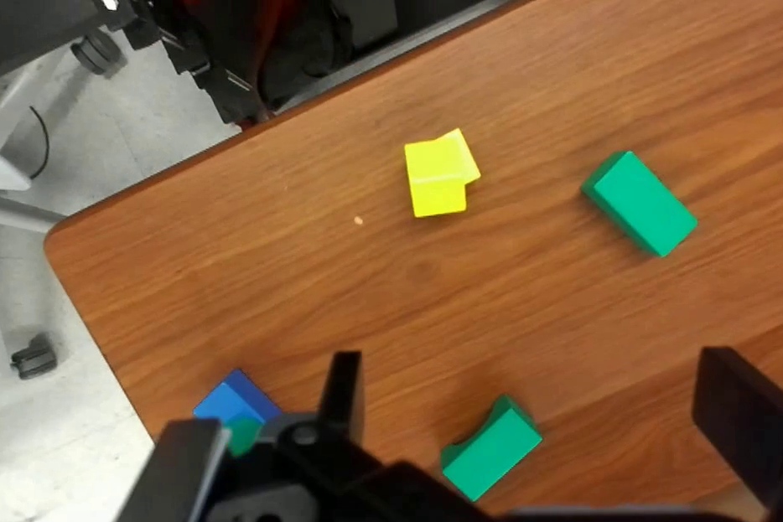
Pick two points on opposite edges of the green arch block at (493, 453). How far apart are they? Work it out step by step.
Actual size ≈ 3.2 cm
Edges: (474, 432), (509, 470)
Apparent size = √((509 − 474)² + (470 − 432)²) = 52 px
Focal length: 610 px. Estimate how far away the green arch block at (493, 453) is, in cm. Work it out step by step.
Depth = focal length × actual size / apparent size = 610 × 3.2 / 52 = 37.5 cm
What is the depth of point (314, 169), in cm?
37.3
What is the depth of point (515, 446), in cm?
37.6
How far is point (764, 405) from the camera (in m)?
0.13
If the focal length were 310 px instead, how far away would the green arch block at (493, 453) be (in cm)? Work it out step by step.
Depth = focal length × actual size / apparent size = 310 × 3.2 / 52 = 19.1 cm
